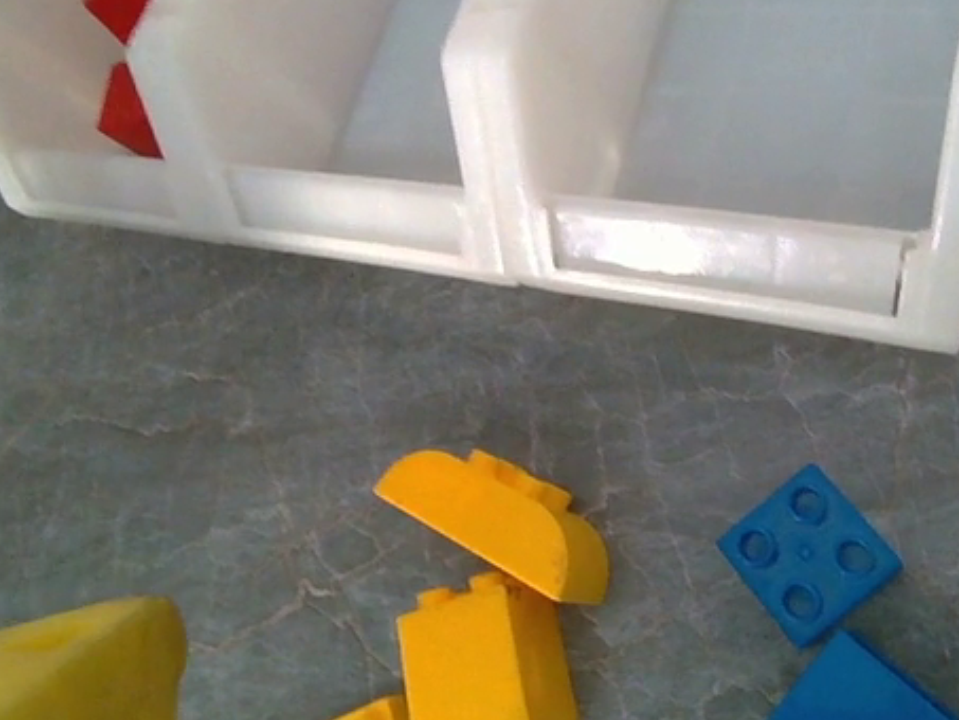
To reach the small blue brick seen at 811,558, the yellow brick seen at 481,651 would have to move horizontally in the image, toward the right.
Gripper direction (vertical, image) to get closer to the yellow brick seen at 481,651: down.
